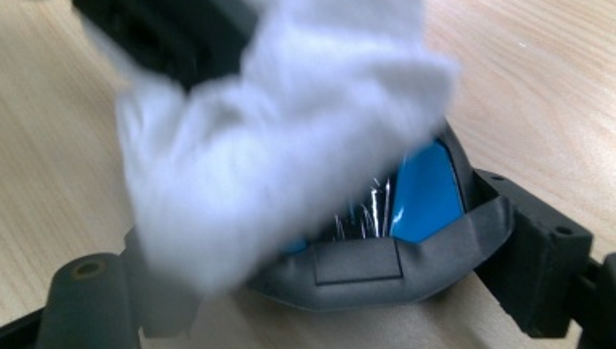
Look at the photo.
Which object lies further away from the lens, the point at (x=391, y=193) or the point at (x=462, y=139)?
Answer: The point at (x=462, y=139)
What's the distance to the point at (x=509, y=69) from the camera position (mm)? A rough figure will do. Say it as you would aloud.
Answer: One hundred thirty-nine millimetres
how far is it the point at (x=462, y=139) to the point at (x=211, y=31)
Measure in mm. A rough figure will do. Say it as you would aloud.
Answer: Ninety-eight millimetres
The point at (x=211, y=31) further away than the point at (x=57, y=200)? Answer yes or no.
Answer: No
